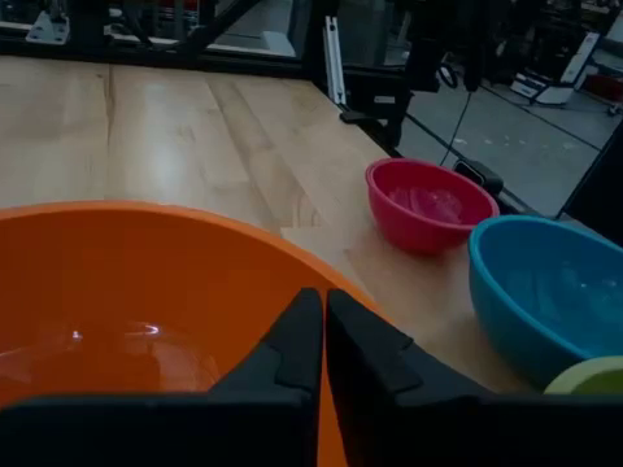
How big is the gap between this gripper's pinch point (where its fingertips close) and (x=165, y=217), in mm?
118

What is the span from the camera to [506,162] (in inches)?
122.11

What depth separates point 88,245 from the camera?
0.194 metres

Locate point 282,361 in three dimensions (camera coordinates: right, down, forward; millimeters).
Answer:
(-5, 20, 66)

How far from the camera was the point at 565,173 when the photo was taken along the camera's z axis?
10.454 feet

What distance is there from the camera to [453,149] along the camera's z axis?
3.081 metres

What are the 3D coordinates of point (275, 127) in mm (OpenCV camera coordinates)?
(-48, -139, 552)

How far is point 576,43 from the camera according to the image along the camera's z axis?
14.497 feet

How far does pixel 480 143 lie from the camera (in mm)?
3342

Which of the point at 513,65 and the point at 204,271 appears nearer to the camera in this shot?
the point at 204,271

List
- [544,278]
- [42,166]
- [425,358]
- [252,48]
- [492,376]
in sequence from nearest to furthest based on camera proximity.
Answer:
[425,358]
[492,376]
[544,278]
[42,166]
[252,48]

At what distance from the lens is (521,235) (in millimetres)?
326

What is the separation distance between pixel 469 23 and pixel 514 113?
4.016 m

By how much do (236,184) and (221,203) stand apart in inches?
1.53

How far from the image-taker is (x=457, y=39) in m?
0.769

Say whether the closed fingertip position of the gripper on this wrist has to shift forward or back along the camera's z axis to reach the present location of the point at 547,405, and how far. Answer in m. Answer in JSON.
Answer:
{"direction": "back", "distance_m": 0.074}

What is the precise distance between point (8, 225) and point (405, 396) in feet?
0.612

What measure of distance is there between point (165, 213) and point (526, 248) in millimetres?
269

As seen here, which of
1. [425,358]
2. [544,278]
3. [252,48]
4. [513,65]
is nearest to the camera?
[425,358]

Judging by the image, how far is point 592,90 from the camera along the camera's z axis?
4.640 metres

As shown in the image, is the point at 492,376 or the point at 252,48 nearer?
the point at 492,376

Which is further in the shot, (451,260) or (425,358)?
(451,260)

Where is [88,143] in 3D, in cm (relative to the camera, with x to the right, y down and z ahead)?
(-23.1, -9.3, 42.4)

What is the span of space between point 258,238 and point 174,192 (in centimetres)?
21.8

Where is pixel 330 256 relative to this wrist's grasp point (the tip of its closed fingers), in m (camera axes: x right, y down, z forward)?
(0.010, -0.001, 0.243)

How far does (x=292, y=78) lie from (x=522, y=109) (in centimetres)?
432.4

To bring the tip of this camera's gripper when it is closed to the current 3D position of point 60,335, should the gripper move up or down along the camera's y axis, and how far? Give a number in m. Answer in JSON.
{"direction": "down", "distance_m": 0.030}
